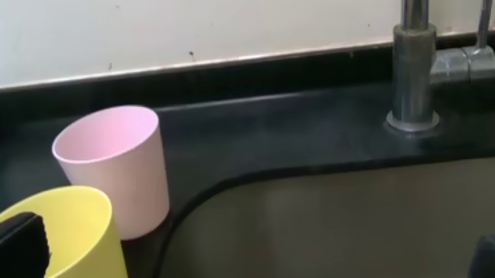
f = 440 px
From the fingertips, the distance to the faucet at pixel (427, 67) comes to 0.333 metres.
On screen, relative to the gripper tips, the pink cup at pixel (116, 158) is higher.
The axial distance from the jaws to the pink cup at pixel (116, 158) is 0.167 metres.
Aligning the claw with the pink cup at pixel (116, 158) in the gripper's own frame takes 0.099 metres left and 0.101 metres down.
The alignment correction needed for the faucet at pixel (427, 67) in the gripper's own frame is 0.145 metres right and 0.087 metres down.
